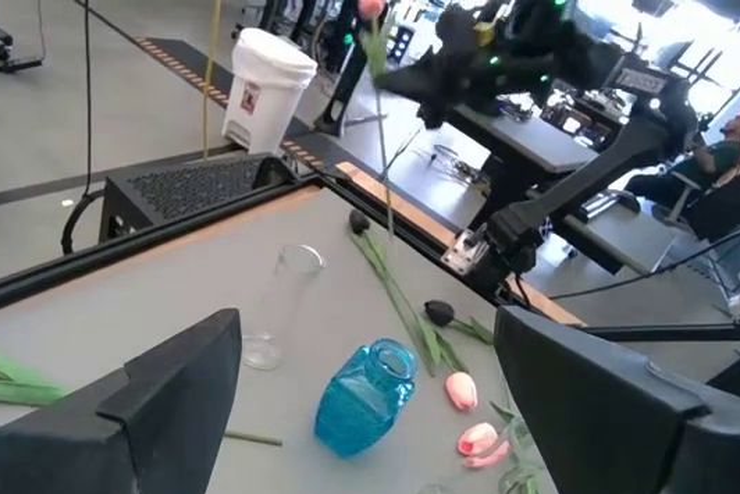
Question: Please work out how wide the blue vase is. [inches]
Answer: ~2.4 in

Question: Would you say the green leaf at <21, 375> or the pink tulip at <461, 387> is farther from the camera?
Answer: the pink tulip

